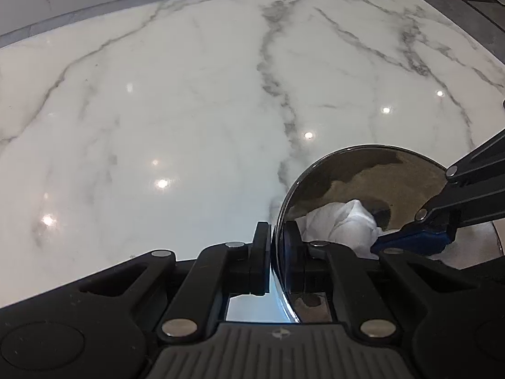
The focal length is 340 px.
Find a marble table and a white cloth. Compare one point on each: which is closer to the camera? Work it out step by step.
Marble table: pixel (164, 101), depth ≈ 28.3 cm
White cloth: pixel (341, 221), depth ≈ 17.6 cm
Depths: 17.6 < 28.3
Closer: white cloth
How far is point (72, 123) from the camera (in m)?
0.251
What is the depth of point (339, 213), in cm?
18.0
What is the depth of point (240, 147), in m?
0.263
